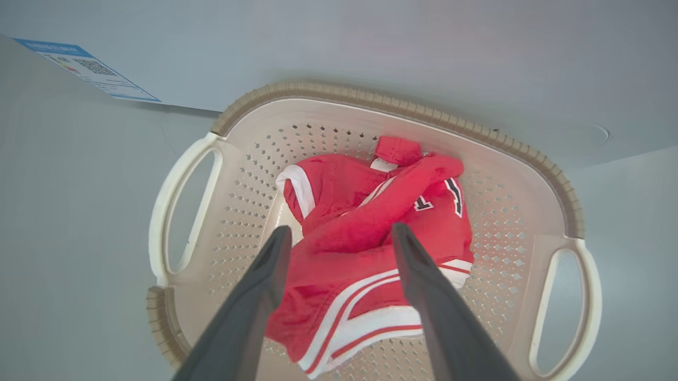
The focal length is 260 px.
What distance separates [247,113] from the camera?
0.209 meters

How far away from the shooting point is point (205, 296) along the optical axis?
211 mm

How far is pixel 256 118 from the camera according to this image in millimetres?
209

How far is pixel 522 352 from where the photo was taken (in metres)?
0.200
